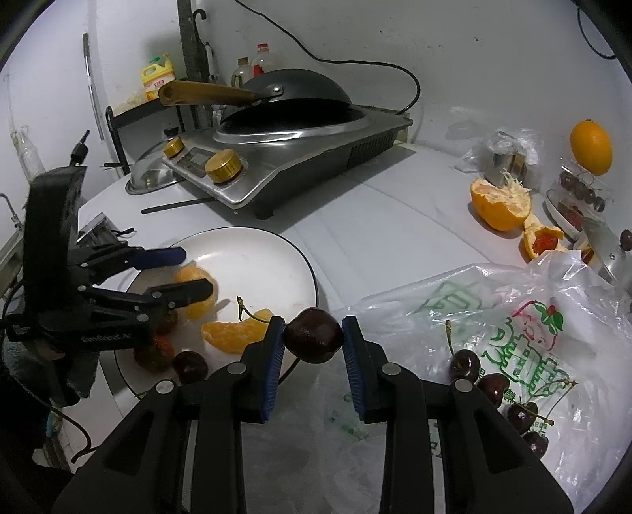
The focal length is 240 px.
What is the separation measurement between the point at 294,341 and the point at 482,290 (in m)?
0.12

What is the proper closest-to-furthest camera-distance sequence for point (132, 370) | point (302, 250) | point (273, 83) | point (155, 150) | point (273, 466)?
point (273, 466) < point (132, 370) < point (302, 250) < point (273, 83) < point (155, 150)

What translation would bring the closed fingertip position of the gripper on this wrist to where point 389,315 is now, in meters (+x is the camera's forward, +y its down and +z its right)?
(0.029, 0.002, 0.052)

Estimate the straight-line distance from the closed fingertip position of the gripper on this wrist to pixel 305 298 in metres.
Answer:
0.05

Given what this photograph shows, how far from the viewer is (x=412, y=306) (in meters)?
0.15

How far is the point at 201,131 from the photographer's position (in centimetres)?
41.5

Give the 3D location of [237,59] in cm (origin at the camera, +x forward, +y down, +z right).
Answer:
(64.4, -73.8, -28.0)

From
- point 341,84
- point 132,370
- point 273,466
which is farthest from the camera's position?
point 341,84

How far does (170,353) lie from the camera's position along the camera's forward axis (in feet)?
0.50

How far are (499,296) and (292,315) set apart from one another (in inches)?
6.05

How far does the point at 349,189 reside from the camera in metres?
0.35

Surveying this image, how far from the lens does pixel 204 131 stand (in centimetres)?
42.0

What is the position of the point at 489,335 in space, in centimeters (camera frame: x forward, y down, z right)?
(16.2, 6.7, 15.3)

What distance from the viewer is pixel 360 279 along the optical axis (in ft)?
0.74

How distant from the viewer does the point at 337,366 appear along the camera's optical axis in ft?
0.54

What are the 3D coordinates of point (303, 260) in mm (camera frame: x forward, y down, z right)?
(196, 1, -7)

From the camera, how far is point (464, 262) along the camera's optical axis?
9.03 inches

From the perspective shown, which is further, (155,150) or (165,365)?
(155,150)

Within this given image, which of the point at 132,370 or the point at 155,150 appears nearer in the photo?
the point at 132,370

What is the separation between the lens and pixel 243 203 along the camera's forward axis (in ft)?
0.72

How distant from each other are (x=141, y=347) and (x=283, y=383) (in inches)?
3.93

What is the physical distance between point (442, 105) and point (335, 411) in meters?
0.59

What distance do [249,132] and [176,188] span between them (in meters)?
0.21

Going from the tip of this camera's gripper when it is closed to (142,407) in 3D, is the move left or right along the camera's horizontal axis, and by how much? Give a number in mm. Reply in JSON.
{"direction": "left", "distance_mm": 53}

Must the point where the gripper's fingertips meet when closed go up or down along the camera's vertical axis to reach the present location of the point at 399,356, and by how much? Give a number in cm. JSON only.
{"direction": "down", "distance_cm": 3.5}

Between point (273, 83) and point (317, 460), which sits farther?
point (273, 83)

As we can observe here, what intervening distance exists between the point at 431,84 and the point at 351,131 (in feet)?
1.00
